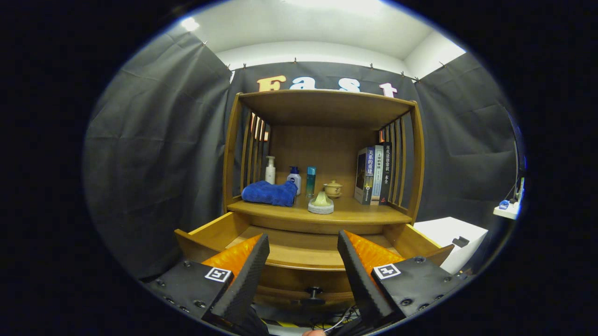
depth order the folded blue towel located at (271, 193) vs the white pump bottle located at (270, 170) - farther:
white pump bottle
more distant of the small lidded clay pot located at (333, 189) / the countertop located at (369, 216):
small lidded clay pot
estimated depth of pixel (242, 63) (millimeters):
1246
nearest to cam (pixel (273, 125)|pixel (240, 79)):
pixel (273, 125)
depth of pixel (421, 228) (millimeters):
486
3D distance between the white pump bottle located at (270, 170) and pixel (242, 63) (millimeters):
1696
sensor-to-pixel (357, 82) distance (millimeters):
1096
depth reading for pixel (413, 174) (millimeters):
336
